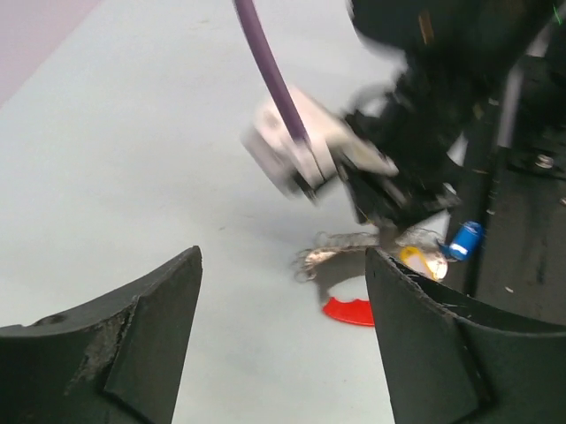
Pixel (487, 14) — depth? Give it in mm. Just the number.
161

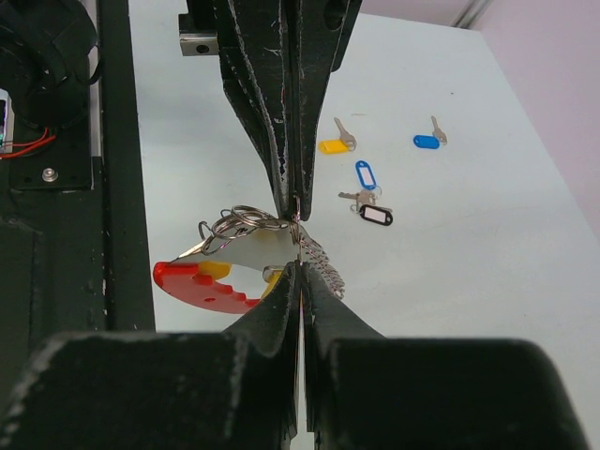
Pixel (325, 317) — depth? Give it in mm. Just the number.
88

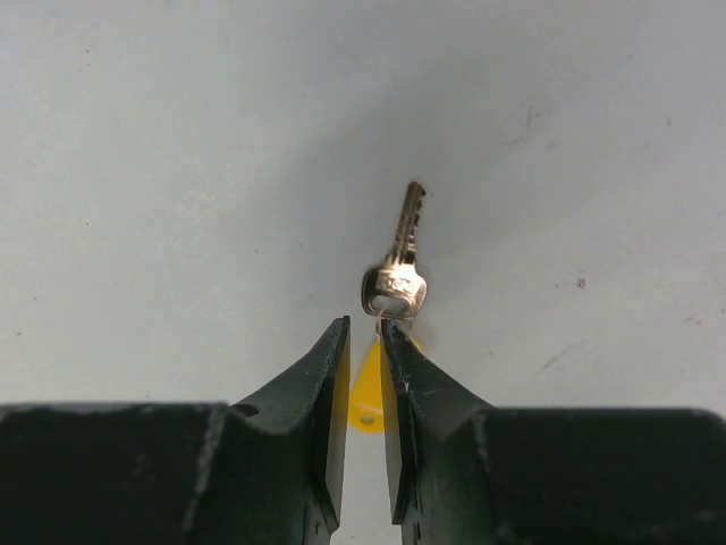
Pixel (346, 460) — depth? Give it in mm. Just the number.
196

